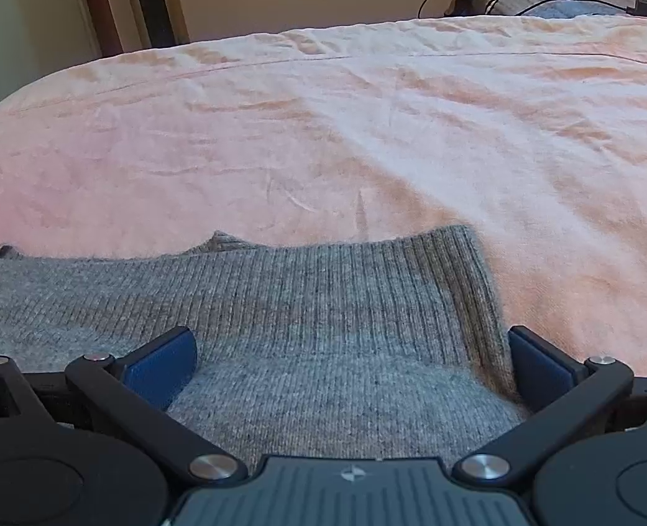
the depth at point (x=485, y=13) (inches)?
Approximately 31.0 in.

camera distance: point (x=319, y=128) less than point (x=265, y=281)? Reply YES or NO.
NO

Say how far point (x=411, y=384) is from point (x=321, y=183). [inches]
Around 5.7 in, point to point.

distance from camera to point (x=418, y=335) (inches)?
About 5.3 in from the camera.

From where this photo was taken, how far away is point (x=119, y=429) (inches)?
2.7 in or so.

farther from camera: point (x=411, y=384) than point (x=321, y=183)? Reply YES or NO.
NO

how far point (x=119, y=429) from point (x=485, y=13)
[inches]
I'd say 37.6 in.

